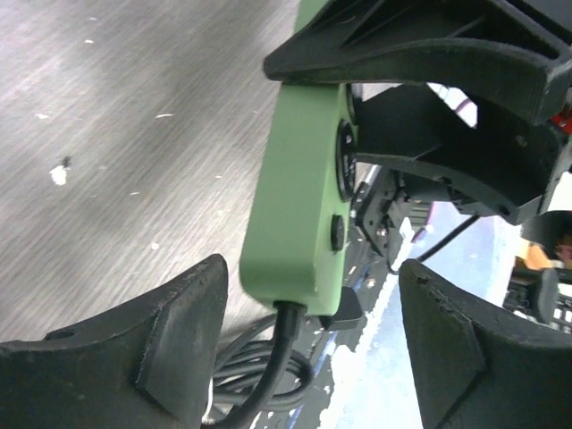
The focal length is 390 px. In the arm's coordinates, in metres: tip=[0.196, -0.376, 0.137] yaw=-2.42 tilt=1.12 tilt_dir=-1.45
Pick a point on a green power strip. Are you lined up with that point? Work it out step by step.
Green power strip: pixel (290, 263)
Where the gripper would land if lowered vertically: (311, 263)
Gap right in the image ~ -0.020 m
Gap up in the image ~ 0.003 m
Image right, in the arm's axes = (cos(yaw), sin(yaw)) = (cos(-2.42), sin(-2.42)) = (-0.751, -0.661)
Image up, in the arm's axes = (-sin(yaw), cos(yaw)) = (0.661, -0.751)
Move = gap right * image right + gap up * image up = -0.020 * (-0.751, -0.661) + 0.003 * (0.661, -0.751) = (0.017, 0.011) m
Goal = tip + move = (0.196, -0.376) + (0.017, 0.011) = (0.213, -0.365) m
Distance to move = sqrt(0.017**2 + 0.011**2) = 0.02025 m
Lined up (within 0.02 m)? 0.02025 >= 0.02, so no
